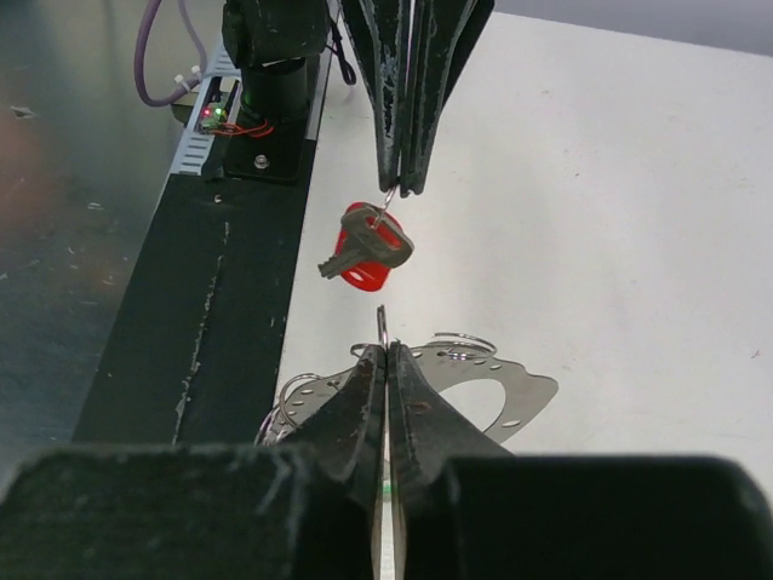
The red-headed key lies roughly 3.5 centimeters from the fingertips.
